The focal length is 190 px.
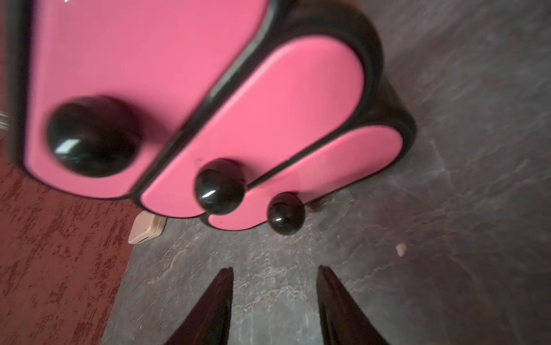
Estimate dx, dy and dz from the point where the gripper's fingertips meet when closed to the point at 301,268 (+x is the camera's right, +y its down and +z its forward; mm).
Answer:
(24, 27, 66)

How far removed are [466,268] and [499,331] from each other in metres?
0.024

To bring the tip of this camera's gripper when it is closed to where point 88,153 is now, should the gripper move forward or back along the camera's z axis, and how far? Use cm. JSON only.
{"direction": "back", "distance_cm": 2.3}

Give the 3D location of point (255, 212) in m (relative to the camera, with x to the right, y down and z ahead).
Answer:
(-0.015, 0.037, 0.178)

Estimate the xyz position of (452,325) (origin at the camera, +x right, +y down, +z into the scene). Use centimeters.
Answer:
(8.9, 7.2, 9.5)

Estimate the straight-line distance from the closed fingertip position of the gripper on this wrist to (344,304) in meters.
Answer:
0.036

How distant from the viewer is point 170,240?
1.251ft

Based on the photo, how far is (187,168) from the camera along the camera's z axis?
0.388 ft

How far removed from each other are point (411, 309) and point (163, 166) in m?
0.162

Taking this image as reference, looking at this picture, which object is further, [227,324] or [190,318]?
[227,324]

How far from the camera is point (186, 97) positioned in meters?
0.080

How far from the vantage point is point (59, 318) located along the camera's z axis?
0.462 meters

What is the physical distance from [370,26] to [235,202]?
0.095m

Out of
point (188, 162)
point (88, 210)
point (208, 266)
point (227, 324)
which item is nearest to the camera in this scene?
point (227, 324)

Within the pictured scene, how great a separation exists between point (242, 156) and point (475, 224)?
0.424ft

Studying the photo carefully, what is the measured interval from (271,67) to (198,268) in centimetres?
28.1

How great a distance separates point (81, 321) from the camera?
0.484 meters

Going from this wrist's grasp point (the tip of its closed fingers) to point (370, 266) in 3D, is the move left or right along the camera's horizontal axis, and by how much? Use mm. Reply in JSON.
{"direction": "right", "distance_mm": 65}

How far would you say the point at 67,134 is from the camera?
0.069 metres

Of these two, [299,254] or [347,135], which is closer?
[347,135]

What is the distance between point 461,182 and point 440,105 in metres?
0.053

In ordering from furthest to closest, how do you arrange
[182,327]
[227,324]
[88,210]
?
[88,210] → [227,324] → [182,327]

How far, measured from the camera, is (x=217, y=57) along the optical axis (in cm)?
6.8

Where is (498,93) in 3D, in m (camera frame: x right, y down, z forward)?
(0.135, -0.041, 0.114)

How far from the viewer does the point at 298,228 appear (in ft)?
0.474

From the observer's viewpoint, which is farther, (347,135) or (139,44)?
(347,135)

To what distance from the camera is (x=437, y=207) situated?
11.5 cm
